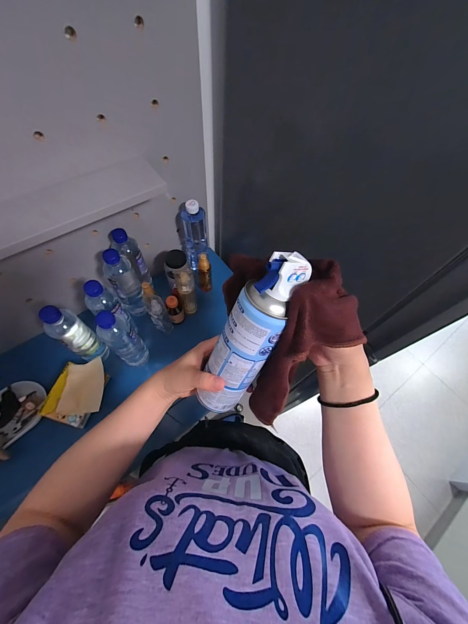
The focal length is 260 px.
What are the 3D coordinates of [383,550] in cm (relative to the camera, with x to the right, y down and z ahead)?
(15.3, 24.4, 26.3)

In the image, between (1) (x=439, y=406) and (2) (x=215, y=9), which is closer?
(2) (x=215, y=9)

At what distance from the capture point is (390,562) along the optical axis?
0.244 meters

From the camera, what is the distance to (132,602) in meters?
0.164

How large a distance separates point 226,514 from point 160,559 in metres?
0.066

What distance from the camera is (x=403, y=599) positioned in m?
0.201

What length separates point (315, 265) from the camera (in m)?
0.279

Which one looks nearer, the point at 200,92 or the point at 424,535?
the point at 200,92

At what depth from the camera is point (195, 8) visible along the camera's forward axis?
40.5 cm

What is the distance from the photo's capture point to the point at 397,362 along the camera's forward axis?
5.532 feet

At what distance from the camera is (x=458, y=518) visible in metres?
1.178

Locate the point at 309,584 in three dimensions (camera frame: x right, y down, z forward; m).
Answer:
(0.055, 0.198, 0.186)

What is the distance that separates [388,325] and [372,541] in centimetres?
32.2

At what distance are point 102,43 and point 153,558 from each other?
61.4cm

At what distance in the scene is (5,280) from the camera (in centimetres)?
54.0

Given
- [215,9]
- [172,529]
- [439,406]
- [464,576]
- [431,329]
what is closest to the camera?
[172,529]

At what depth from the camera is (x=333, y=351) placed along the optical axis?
29.0 centimetres

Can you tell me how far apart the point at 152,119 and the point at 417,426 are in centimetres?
188.0

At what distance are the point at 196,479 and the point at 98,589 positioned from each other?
0.409 ft

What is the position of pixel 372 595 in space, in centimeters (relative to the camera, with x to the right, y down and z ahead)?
(9.9, 20.3, 18.3)

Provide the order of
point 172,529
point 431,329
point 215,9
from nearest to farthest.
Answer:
point 172,529 → point 431,329 → point 215,9

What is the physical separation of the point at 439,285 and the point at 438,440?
1.592m

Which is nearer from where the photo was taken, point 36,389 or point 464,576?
point 36,389
